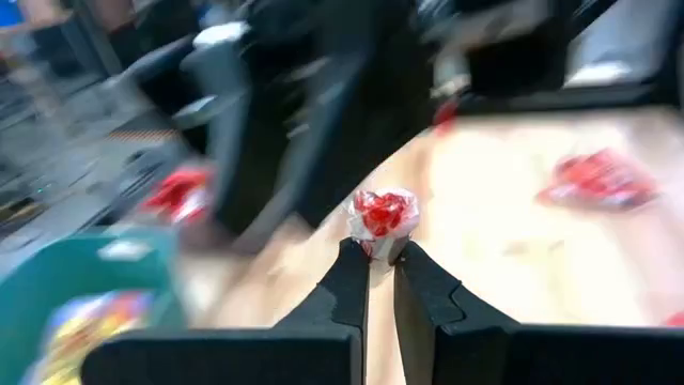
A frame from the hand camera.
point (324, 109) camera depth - 101 millimetres
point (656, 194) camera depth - 348 millimetres
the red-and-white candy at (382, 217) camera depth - 92 millimetres
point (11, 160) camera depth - 3046 millimetres
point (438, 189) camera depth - 414 millimetres
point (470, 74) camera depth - 142 millimetres
